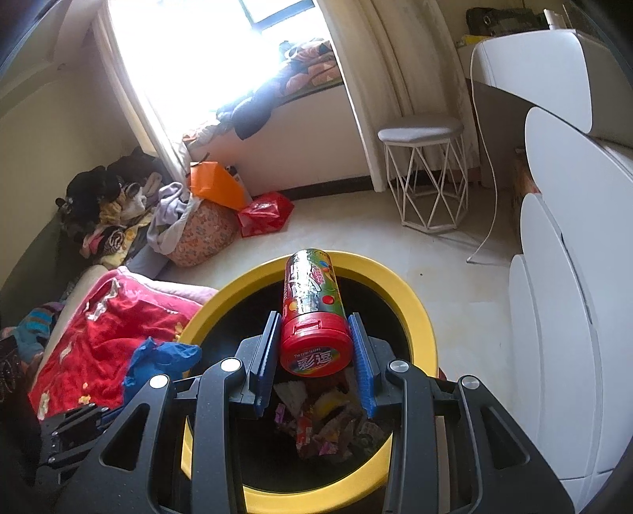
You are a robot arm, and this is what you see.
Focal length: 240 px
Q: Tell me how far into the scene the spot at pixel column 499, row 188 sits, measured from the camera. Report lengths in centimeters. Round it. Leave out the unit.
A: 94
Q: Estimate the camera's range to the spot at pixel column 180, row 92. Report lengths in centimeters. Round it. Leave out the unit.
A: 150
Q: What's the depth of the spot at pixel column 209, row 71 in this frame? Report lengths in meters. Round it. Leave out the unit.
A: 1.43
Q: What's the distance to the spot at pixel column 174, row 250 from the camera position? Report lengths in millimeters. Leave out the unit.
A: 1366
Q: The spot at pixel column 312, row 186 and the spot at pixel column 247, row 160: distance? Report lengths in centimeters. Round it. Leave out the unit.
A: 48
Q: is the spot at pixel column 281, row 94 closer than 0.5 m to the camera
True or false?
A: False.
